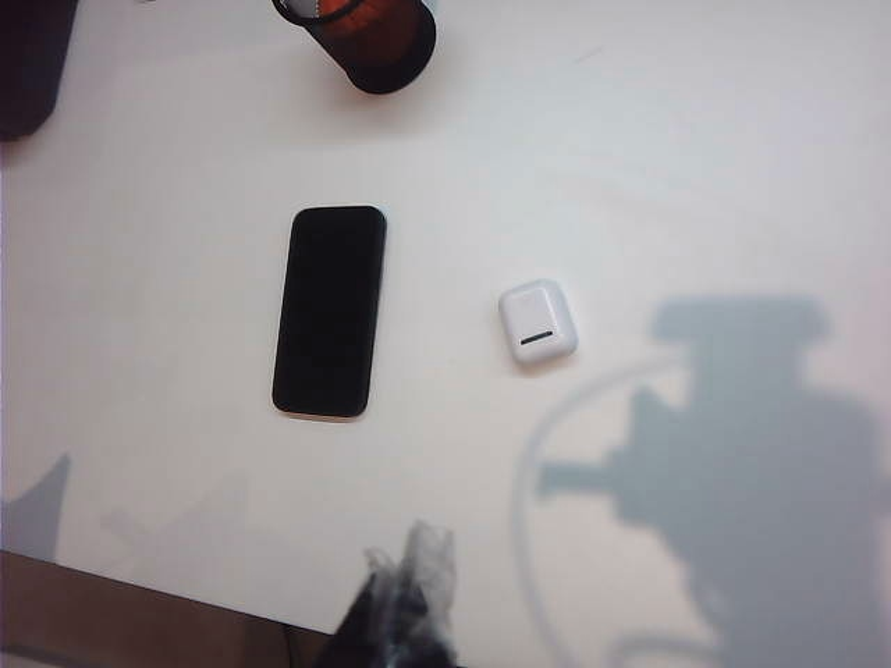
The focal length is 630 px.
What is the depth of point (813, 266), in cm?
37.8
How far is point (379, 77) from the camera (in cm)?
50.2
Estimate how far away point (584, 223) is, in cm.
43.5
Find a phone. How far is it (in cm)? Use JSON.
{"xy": [336, 256], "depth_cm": 49.3}
